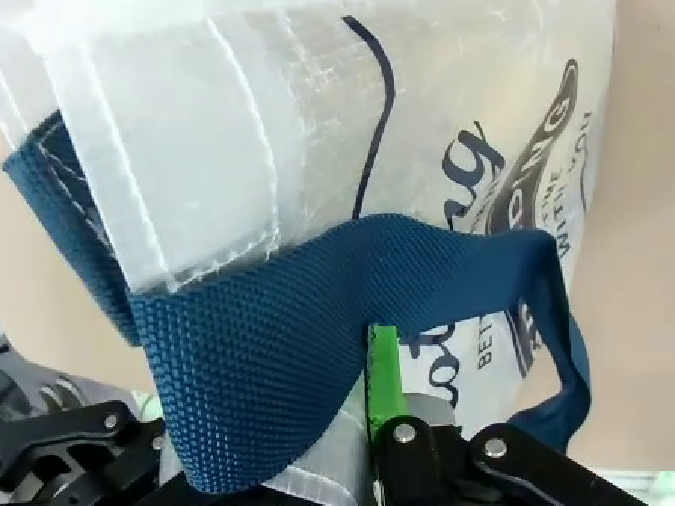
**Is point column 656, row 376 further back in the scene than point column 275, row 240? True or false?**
True.

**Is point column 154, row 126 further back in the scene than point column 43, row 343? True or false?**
False.

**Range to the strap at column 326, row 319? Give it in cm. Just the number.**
9.9

